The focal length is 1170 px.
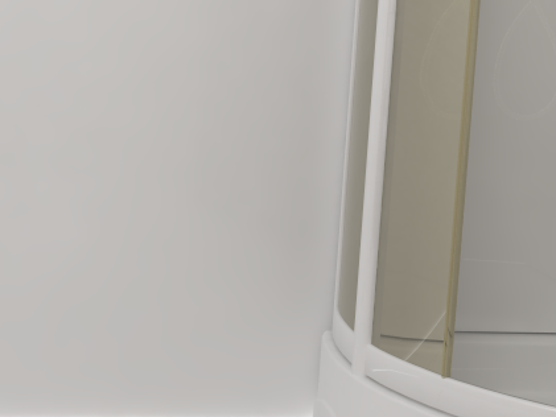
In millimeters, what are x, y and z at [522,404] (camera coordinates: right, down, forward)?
(438, 349, 2163)

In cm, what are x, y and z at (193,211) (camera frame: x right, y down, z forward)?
(-20, 1, 272)

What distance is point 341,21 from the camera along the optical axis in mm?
2717

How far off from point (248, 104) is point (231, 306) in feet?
1.56

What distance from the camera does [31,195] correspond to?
2.63 m

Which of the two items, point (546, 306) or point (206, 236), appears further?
point (546, 306)

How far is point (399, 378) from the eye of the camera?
92.9 inches

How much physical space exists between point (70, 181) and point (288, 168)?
51 centimetres

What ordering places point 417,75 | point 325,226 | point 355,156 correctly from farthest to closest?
1. point 325,226
2. point 355,156
3. point 417,75

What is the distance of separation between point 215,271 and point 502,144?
750 millimetres

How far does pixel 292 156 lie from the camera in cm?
275

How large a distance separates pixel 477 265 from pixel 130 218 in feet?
2.77

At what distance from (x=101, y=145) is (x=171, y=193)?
7.7 inches

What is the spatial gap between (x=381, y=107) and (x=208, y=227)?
0.57m

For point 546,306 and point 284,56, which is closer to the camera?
point 284,56

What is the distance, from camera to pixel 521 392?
2871 millimetres

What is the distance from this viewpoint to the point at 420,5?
7.46ft

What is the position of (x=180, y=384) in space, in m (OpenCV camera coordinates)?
(-0.23, 0.41, 2.78)

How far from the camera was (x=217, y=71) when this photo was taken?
105 inches

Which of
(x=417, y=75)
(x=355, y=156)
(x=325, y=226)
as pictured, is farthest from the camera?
(x=325, y=226)

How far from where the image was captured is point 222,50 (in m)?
2.67

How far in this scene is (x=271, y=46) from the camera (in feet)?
8.83
